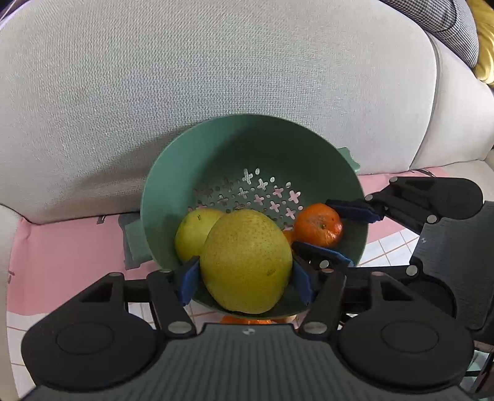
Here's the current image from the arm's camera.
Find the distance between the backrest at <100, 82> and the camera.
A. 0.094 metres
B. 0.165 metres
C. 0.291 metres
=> B. 0.165 metres
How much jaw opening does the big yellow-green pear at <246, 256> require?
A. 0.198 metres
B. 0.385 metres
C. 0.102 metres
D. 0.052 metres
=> D. 0.052 metres
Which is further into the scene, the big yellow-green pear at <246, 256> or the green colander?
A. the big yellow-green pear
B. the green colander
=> B. the green colander
